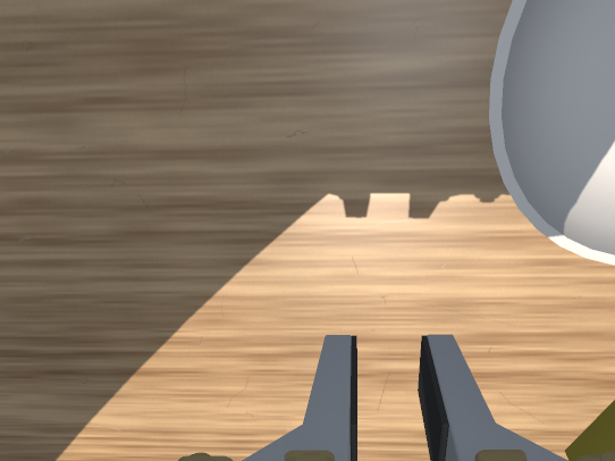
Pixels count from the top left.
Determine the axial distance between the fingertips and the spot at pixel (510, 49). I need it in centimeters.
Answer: approximately 3.9 cm
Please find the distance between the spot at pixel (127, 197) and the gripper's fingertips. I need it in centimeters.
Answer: approximately 10.8 cm
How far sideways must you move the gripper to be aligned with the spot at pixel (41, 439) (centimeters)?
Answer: left 15.6 cm
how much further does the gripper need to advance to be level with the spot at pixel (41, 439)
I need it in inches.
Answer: approximately 3.0 in
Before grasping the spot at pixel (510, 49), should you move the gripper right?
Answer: yes
